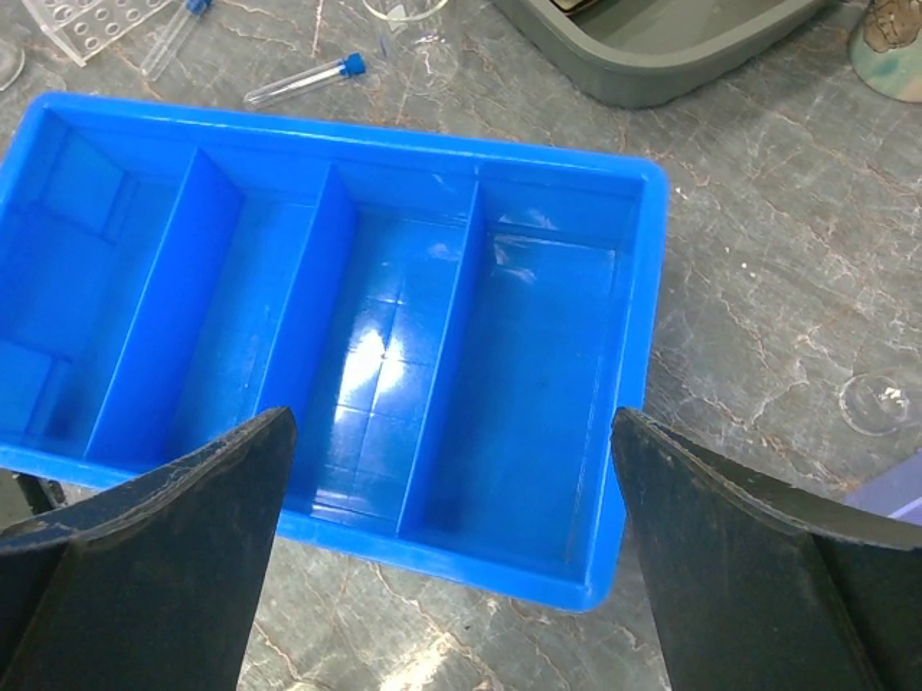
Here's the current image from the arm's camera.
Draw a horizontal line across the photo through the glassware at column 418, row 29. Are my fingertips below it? yes
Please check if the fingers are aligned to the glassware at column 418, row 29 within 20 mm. no
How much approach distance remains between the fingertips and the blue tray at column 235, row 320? 160 mm
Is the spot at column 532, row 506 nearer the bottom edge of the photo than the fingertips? yes
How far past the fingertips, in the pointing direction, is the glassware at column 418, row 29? 351 mm
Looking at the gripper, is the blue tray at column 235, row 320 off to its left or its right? left
